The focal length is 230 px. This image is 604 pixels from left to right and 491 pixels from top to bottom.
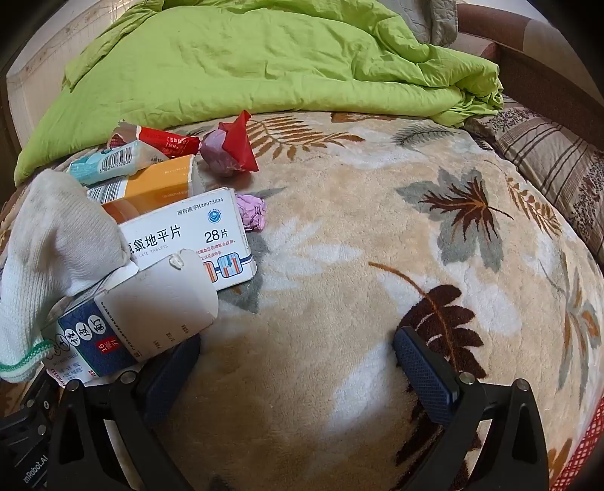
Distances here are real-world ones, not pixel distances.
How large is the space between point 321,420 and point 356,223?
0.403 ft

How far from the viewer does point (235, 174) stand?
19.4 cm

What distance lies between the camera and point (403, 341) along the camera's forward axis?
92 mm

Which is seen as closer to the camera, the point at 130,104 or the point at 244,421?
the point at 244,421

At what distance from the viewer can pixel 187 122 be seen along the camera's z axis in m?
0.298

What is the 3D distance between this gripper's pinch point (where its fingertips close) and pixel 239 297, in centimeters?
3.8

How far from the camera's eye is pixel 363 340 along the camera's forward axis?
10.3 cm

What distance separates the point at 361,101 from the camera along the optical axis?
0.307m

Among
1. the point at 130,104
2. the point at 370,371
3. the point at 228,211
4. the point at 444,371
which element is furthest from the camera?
the point at 130,104

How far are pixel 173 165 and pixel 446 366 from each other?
6.91 inches

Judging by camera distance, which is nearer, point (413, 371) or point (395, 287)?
point (413, 371)

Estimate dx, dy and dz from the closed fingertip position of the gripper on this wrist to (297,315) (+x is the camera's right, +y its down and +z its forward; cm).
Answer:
(-0.1, -1.0, -1.7)

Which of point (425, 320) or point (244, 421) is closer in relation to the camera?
point (244, 421)

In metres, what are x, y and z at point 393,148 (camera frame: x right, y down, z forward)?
(0.116, -0.136, 0.239)

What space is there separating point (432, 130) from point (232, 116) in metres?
0.343

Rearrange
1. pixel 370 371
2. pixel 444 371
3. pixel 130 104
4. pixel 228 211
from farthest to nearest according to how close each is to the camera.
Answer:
pixel 130 104
pixel 228 211
pixel 370 371
pixel 444 371

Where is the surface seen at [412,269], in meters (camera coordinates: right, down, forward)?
(0.070, 0.005, 0.130)

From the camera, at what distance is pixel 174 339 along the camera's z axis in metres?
0.079

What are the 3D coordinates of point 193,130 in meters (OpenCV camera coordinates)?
(-0.157, -0.196, 0.281)

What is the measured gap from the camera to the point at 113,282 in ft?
0.214

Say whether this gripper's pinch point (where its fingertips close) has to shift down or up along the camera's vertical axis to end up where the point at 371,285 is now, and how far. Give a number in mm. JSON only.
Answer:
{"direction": "up", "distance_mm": 23}

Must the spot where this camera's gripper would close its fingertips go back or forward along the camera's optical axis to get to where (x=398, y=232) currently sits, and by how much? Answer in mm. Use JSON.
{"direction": "forward", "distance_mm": 21}

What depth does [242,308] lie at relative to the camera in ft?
0.376

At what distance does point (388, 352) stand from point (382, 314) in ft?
0.069

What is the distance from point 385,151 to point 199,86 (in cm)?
31.9

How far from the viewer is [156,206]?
0.122 m

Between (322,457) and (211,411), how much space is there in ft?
0.164
